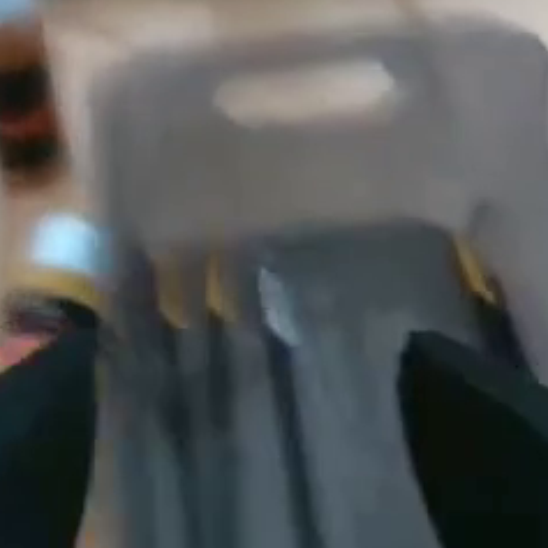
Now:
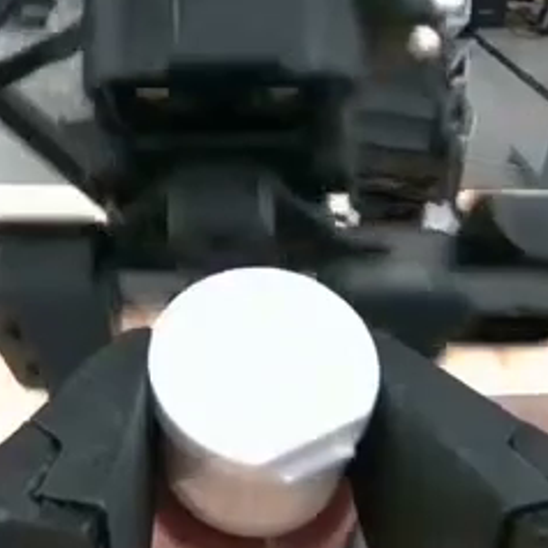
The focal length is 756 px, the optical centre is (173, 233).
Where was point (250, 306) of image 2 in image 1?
moved
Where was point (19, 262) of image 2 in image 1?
moved
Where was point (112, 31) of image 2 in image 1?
moved
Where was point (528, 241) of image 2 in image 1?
moved
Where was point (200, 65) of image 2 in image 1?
moved
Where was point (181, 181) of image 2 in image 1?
moved
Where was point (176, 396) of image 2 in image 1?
moved
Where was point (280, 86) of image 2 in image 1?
moved
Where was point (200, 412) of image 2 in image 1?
moved
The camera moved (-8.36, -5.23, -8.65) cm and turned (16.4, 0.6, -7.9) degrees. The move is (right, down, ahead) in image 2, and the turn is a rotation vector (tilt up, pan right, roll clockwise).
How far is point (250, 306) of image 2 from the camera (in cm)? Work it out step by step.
In image 1: it moved, so can't triangulate
Estimated depth ≈ 8.9 cm
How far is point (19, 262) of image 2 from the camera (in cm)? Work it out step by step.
In image 1: it moved, so can't triangulate
Estimated depth ≈ 14.5 cm
